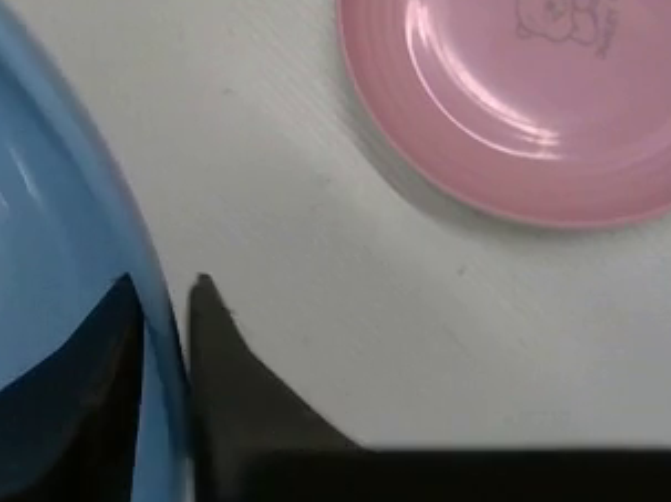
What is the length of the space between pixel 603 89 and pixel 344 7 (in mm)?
124

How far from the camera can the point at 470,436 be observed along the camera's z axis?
16.69 inches

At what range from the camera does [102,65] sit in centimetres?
43.3

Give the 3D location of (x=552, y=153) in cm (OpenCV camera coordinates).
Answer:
(9.8, -4.5, 41.4)

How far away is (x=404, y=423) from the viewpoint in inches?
16.77

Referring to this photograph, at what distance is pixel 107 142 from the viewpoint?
17.12 inches

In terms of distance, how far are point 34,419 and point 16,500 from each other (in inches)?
1.35

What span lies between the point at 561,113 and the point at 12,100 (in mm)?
305

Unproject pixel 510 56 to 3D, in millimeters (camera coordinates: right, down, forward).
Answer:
(80, -91, 415)

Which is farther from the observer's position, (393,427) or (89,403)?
(393,427)

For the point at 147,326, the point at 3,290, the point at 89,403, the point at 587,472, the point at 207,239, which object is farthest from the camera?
the point at 207,239

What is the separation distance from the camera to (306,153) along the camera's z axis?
42.6 cm

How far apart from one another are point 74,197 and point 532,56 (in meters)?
0.301

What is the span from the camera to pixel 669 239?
41.4cm

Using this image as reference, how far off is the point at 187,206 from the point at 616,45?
21.5 cm

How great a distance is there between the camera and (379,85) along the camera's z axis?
412 mm

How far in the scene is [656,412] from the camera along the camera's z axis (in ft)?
1.367

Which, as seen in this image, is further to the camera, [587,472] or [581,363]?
[581,363]

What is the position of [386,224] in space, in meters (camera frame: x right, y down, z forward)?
(0.023, -0.013, 0.424)

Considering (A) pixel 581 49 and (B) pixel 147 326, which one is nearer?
(B) pixel 147 326

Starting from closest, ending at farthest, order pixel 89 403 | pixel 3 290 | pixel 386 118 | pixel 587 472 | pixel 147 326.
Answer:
pixel 587 472
pixel 89 403
pixel 147 326
pixel 3 290
pixel 386 118

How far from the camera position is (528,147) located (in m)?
0.415
